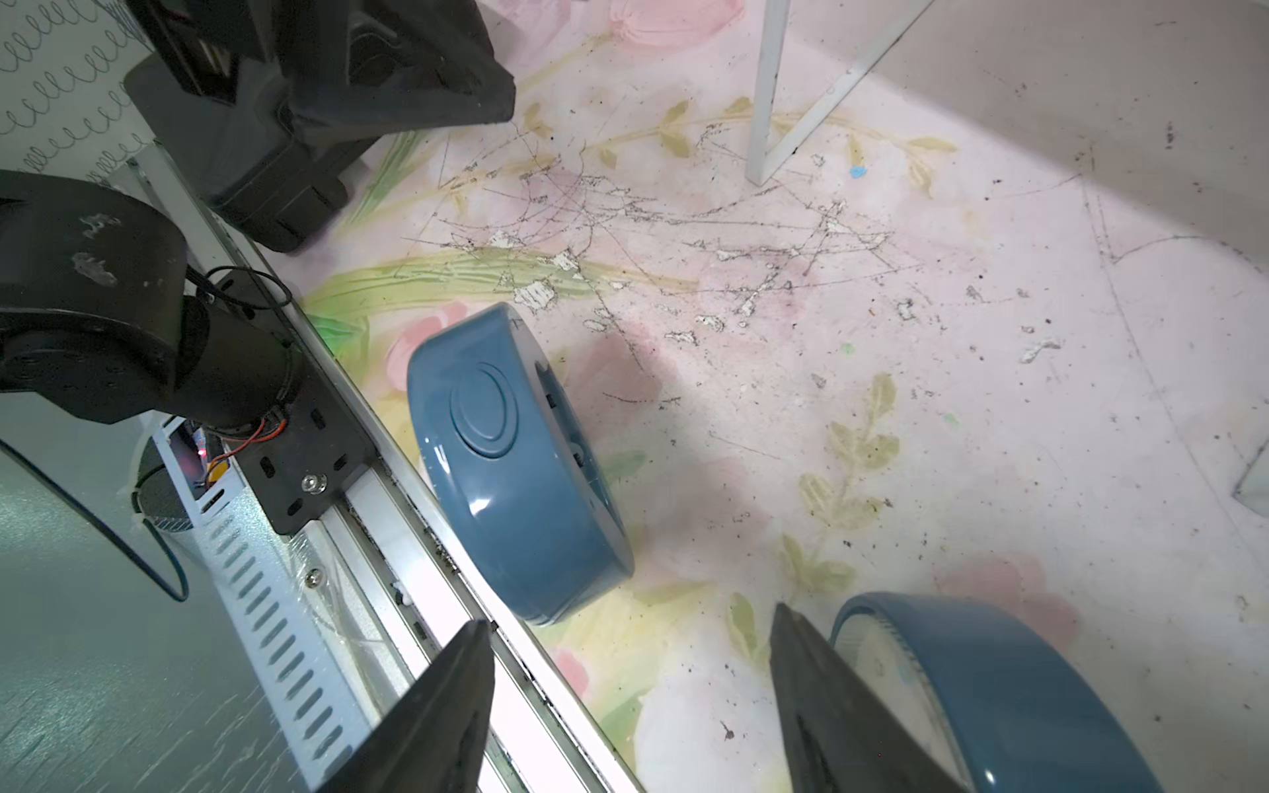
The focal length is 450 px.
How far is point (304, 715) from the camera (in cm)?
23.7
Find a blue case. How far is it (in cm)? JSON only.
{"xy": [517, 480], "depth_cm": 13.5}
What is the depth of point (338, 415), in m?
0.283
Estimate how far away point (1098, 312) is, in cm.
23.8
